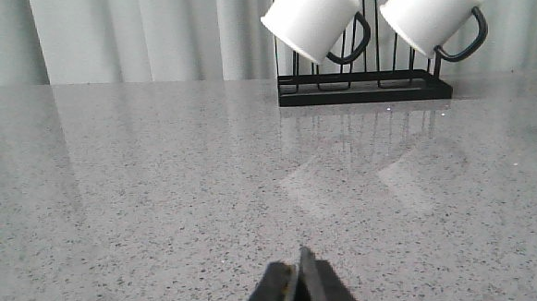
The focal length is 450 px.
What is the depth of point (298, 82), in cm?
69.1
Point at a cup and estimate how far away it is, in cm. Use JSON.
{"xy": [426, 13], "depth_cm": 51.9}
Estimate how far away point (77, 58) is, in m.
0.744
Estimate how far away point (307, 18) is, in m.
0.510
